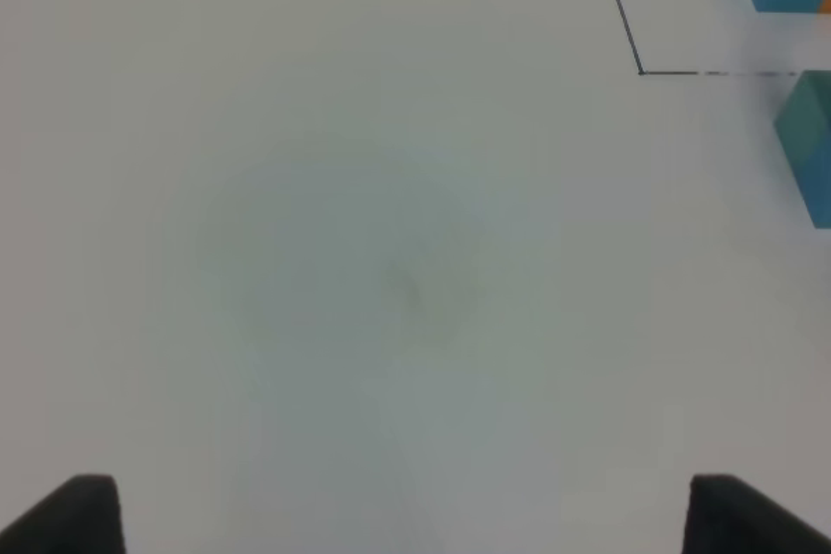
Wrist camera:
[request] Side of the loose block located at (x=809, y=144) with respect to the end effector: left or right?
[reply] For alignment with the loose block located at (x=809, y=144), the direction of travel is right.
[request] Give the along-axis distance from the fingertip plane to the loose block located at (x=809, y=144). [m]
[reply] The fingertips would draw even with the loose block located at (x=809, y=144) after a forward move of 0.369 m.
